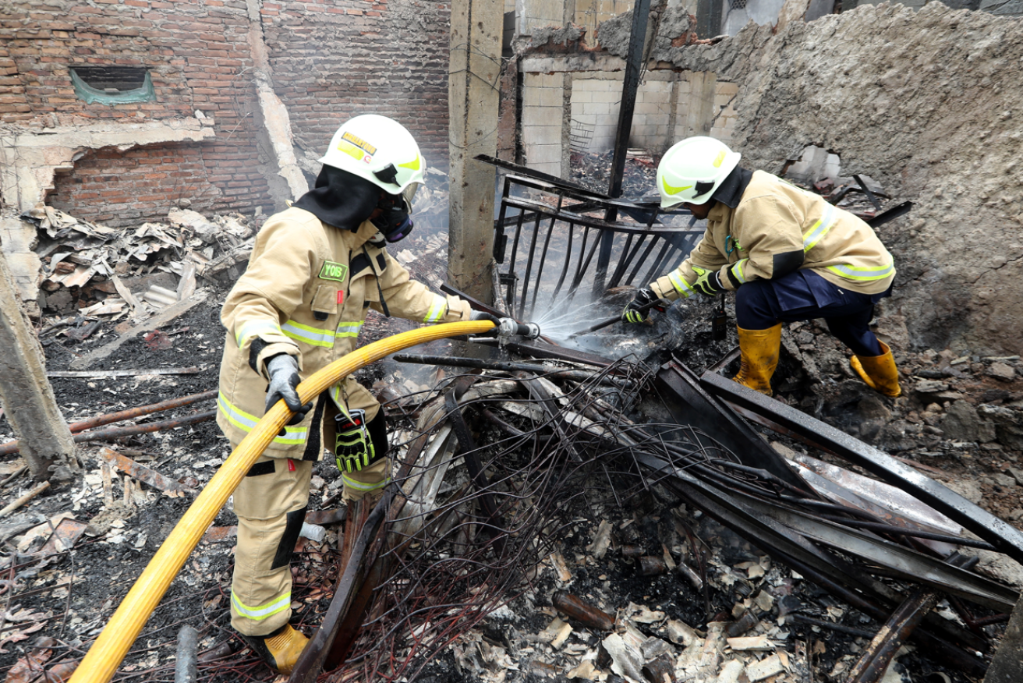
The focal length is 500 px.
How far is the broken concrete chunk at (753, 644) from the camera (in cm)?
240.8
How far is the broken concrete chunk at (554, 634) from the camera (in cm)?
255.9
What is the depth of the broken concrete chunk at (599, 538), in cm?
292.6
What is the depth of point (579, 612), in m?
2.588
